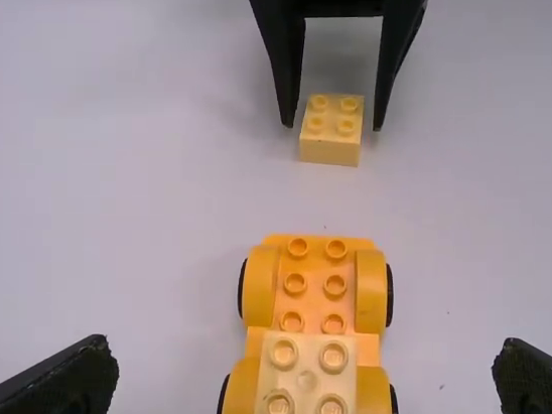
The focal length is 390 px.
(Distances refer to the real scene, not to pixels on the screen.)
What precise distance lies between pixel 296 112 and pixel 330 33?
3.25 inches

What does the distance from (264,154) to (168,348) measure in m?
0.114

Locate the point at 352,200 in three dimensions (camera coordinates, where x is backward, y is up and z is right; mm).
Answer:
(-203, 3, 40)

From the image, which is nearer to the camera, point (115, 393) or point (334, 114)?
point (115, 393)

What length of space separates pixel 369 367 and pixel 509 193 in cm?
12.4

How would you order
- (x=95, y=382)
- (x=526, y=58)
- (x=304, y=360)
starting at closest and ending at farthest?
(x=95, y=382)
(x=304, y=360)
(x=526, y=58)

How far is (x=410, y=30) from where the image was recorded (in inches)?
7.21

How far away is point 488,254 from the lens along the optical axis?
17.9 cm

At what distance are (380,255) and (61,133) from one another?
0.209 metres

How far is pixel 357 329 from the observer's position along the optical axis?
0.146 m

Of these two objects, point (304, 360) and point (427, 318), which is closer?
point (304, 360)

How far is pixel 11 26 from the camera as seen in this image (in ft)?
1.066

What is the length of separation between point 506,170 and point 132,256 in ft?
0.657

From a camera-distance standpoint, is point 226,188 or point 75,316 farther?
point 226,188

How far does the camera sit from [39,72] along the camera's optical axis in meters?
0.289

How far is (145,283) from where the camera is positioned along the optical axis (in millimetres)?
189

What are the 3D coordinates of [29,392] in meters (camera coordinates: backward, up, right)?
(-0.069, -0.032, -0.042)

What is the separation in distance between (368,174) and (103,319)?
0.149 meters

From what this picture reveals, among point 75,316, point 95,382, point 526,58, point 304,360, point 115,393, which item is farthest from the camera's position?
point 526,58

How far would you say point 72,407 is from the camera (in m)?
0.083

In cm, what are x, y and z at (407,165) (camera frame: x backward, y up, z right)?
(-21.3, 2.3, 7.2)

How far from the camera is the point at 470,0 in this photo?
0.293 m

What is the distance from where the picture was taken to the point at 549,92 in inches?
9.21
